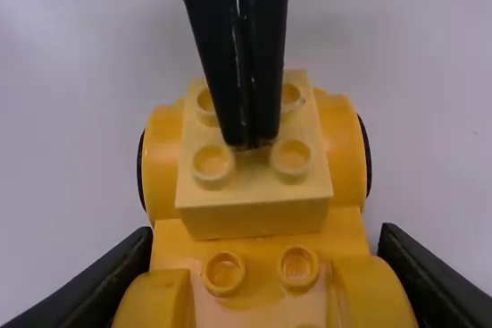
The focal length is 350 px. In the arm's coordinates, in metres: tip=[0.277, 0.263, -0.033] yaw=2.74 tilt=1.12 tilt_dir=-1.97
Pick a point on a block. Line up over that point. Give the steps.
Block: at (271, 189)
Spot straight below the gripper: (268, 246)
Gap right in the image ~ 0.002 m
Gap up in the image ~ 0.001 m
Image right, in the arm's axes = (cos(yaw), sin(yaw)) = (cos(2.74), sin(2.74)) = (-0.920, 0.391)
Image up, in the arm's axes = (-sin(yaw), cos(yaw)) = (-0.391, -0.920)
Move = gap right * image right + gap up * image up = 0.002 * (-0.920, 0.391) + 0.001 * (-0.391, -0.920) = (-0.002, 0.000) m
New position = tip + move = (0.277, 0.263) + (-0.002, 0.000) = (0.275, 0.263) m
Distance to move = sqrt((-0.002)**2 + 0.000**2) = 0.002 m
Lined up already (within 0.02 m)? 0.002 < 0.02, so yes
